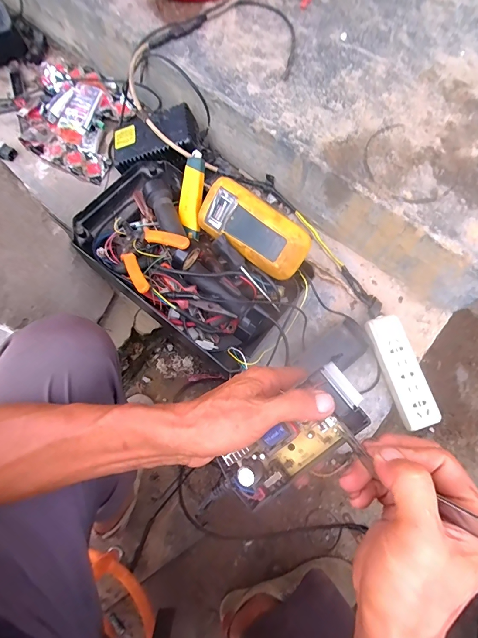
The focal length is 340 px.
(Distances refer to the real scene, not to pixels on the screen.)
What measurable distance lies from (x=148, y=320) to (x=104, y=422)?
45.5cm

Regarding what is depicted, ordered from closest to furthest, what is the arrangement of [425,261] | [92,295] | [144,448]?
1. [144,448]
2. [425,261]
3. [92,295]

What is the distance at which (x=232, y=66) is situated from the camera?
58.4cm

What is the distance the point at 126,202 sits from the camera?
586mm

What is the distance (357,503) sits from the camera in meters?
0.247

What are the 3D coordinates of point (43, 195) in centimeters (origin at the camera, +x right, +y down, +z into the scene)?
(-37.6, -23.7, 65.1)

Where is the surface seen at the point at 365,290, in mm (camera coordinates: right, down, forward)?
(227, -51, 606)

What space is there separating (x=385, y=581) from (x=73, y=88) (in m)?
0.904

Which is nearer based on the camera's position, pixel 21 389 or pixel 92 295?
pixel 21 389

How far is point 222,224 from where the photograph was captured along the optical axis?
0.518 m

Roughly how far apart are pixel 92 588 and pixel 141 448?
0.254m

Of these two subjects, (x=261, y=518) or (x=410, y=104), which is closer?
(x=410, y=104)

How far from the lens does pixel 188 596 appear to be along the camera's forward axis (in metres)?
0.676

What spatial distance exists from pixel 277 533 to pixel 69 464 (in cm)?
57.3

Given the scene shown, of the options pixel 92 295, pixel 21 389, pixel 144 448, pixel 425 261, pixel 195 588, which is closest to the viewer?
pixel 144 448

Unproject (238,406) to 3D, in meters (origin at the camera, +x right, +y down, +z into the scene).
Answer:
(0.000, 0.070, 0.269)

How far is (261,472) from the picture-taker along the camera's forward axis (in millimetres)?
299

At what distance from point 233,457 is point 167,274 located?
310 mm

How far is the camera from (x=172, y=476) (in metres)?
0.723

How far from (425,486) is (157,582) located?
69.9cm

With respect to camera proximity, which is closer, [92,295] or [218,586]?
[92,295]

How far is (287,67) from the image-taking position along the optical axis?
0.584 m

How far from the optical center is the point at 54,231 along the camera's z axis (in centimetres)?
47.5
